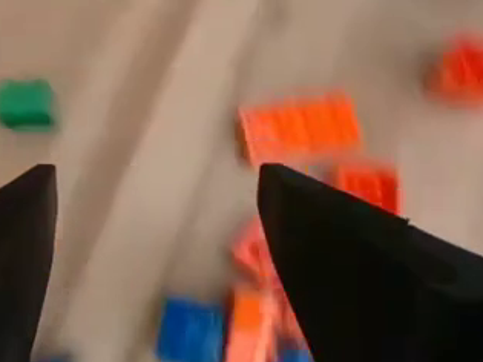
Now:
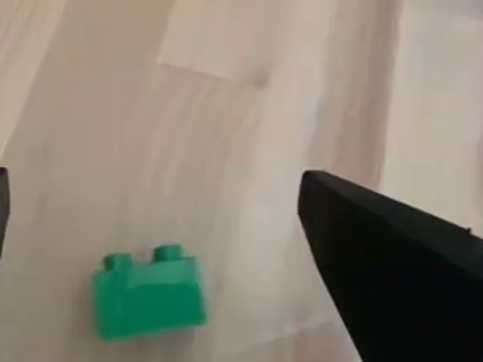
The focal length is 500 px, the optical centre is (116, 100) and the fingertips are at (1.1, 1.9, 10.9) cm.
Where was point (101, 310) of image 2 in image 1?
out of view
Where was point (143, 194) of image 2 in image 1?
[41, 56]
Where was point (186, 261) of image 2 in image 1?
[51, 92]
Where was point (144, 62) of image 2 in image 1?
out of view
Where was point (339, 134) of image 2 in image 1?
[157, 40]
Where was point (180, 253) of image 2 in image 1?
[48, 86]
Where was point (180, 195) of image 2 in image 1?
[58, 56]
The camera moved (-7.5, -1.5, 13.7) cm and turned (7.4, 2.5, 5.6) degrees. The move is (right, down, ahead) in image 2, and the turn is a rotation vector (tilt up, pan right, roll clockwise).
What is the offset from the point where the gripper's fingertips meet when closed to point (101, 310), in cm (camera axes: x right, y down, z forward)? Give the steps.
In image 1: out of view, so can't triangulate
Depth ≈ 14.4 cm
Right of the camera = (x - centre x) × depth / focal length = (101 - 116) × 14.4 / 500 = -0.4 cm
Down from the camera = (y - centre y) × depth / focal length = (310 - 100) × 14.4 / 500 = 6.0 cm
Offset = (right, down, depth) - fingertips = (-0.4, 6.0, 14.4) - (1.1, 1.9, 10.9) = (-1.5, 4.1, 3.5) cm
Between the fingers? no
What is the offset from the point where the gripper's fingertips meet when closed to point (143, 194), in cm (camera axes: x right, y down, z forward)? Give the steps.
In image 1: (41, 56)
Lens distortion: small
Corrected for the turn = (41, 56) rotated by (-7.4, -2.5, -5.6) degrees = (18, 129)
Shift in x = 18 - 143 = -125 px
Pixels from centre = 18 - 116 = -98 px
Depth = (focal length × move right - pixels from centre × move ahead) / shift = (500 × (-7.5) - (-98) × 13.7) / (-125) = (-3750 - (-1342.6)) / (-125) = -2407.4 / (-125) = 19.3 cm
Right of the camera = (x - centre x) × depth / focal length = (143 - 116) × 19.3 / 500 = 1.0 cm
Down from the camera = (y - centre y) × depth / focal length = (194 - 100) × 19.3 / 500 = 3.6 cm
Offset = (right, down, depth) - fingertips = (1.0, 3.6, 19.3) - (1.1, 1.9, 10.9) = (-0.1, 1.7, 8.4) cm
Between the fingers? no
